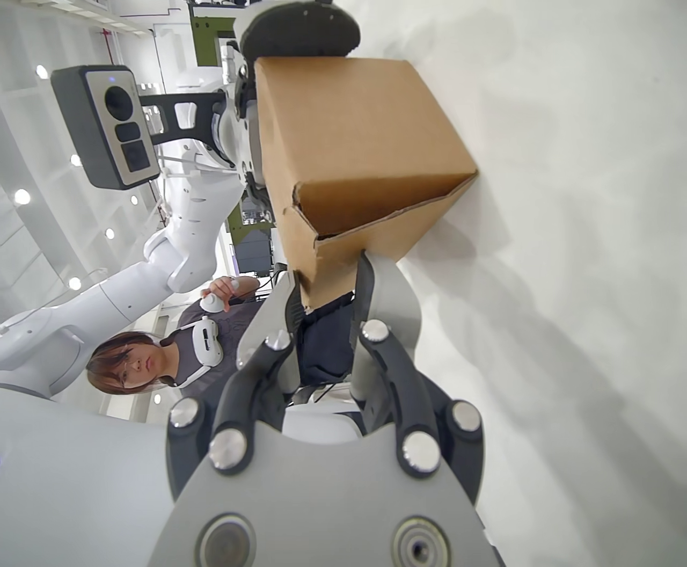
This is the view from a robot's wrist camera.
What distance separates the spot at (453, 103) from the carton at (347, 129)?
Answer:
Just about 49 mm.
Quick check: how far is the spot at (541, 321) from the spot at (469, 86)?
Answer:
Straight line: 92 mm.
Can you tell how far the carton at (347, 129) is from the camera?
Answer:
It's 97 mm away.
